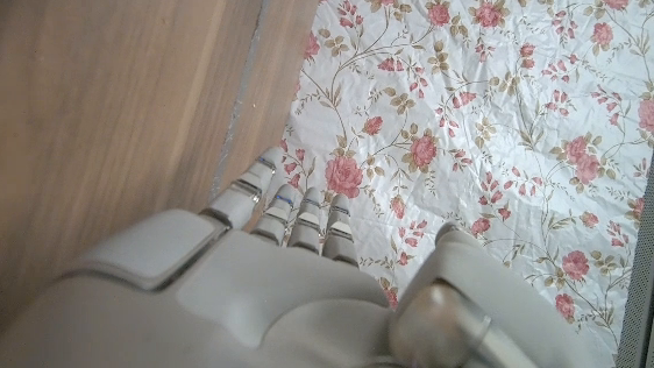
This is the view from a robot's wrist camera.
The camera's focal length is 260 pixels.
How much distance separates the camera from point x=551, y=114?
It's 57.2 cm away.
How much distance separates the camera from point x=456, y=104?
It's 56.8 cm away.
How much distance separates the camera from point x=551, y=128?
It's 57.2 cm away.
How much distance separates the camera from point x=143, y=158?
It's 15.1 cm away.
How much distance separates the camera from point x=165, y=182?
It's 17.8 cm away.
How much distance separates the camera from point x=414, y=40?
It's 56.9 cm away.
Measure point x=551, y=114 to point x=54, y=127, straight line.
About 77.5 cm.
